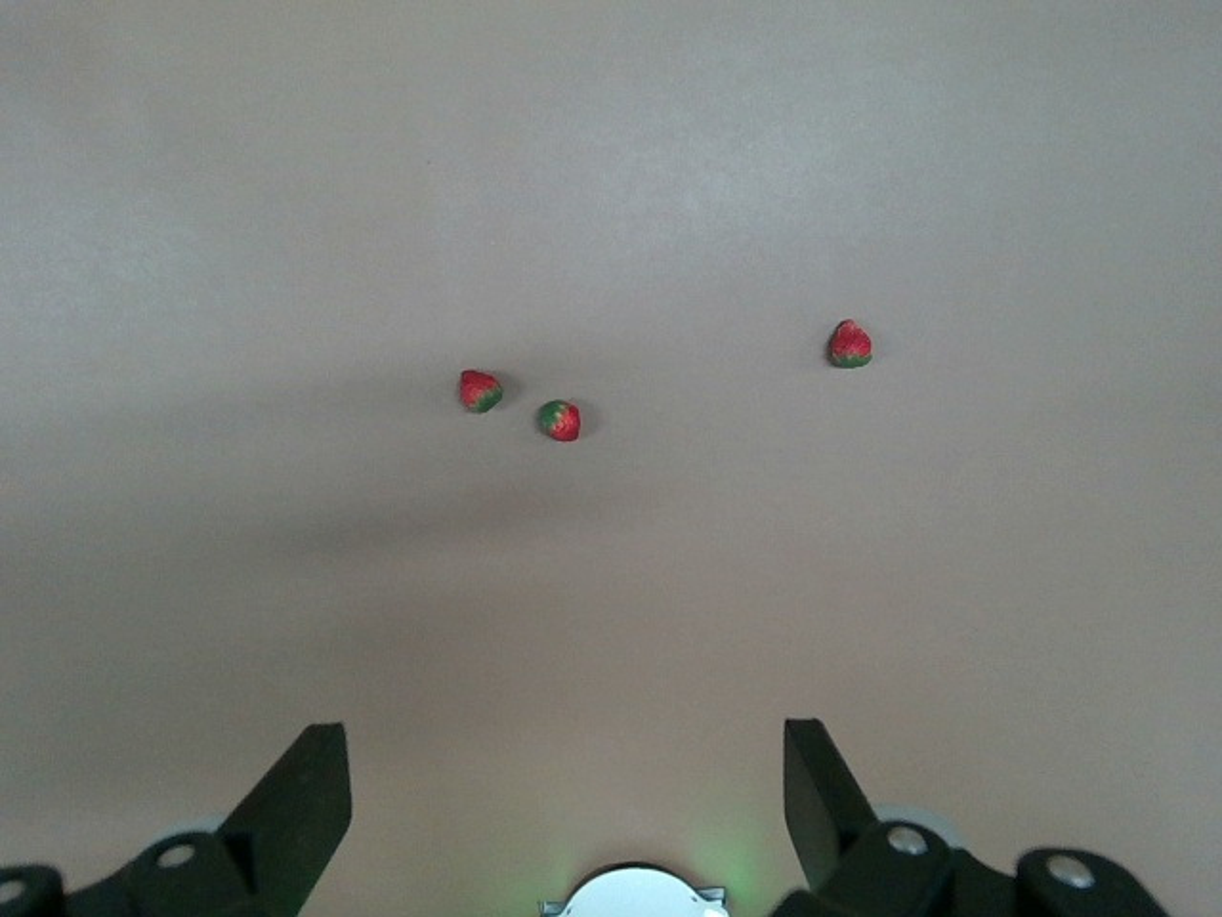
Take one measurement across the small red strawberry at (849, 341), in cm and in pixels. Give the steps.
Actual span ≈ 3.9 cm
Edge pixels: (849, 319), (849, 367)
Span in pixels = 367 − 319 = 48 px
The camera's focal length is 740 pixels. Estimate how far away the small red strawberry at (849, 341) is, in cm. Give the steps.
Depth = focal length × actual span / span in pixels = 740 × 3.9 / 48 = 60.1 cm
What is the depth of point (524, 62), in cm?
54.5
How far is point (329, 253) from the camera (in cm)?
58.0
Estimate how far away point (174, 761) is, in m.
0.699
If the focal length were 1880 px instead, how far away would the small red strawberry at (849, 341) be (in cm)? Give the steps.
Depth = focal length × actual span / span in pixels = 1880 × 3.9 / 48 = 152.8 cm
